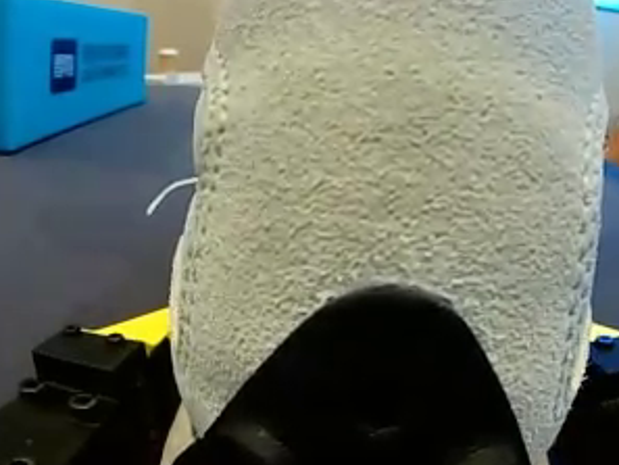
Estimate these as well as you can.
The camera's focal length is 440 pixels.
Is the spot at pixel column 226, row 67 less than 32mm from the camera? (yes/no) no
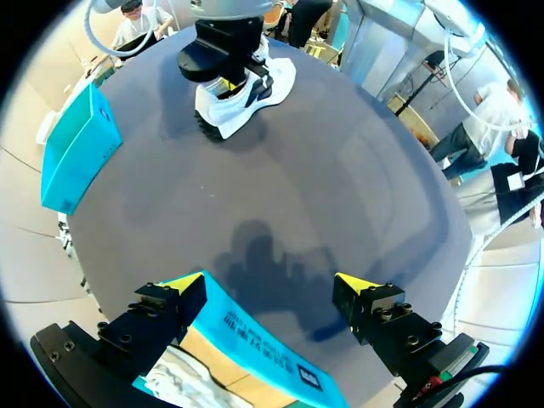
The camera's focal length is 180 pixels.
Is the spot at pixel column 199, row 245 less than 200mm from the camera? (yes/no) no
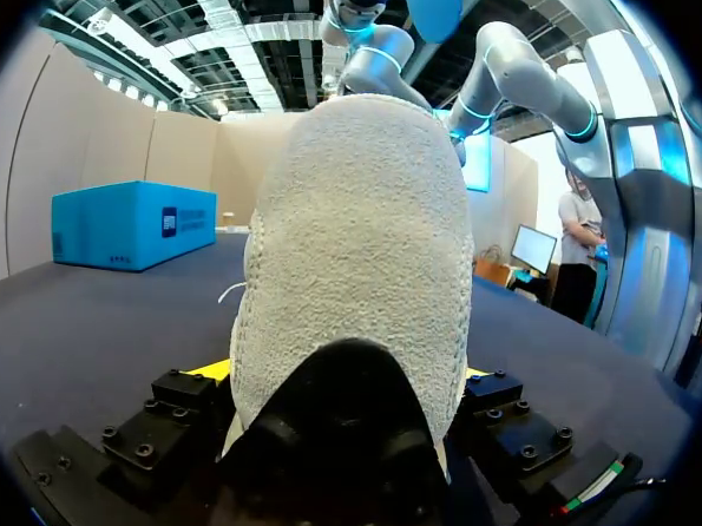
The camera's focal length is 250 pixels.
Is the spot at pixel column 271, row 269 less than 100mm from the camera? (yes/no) yes
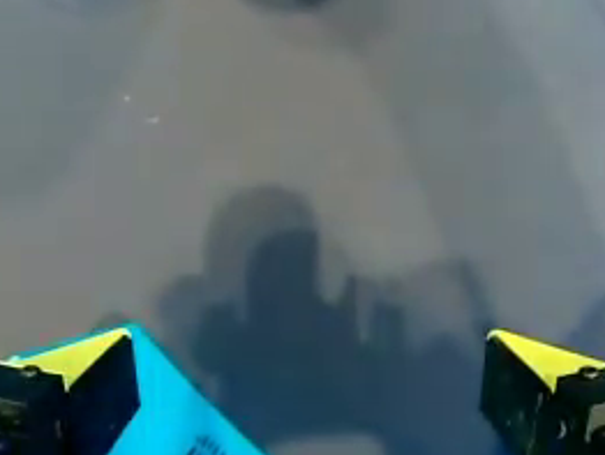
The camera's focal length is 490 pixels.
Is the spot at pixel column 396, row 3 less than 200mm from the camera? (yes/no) no
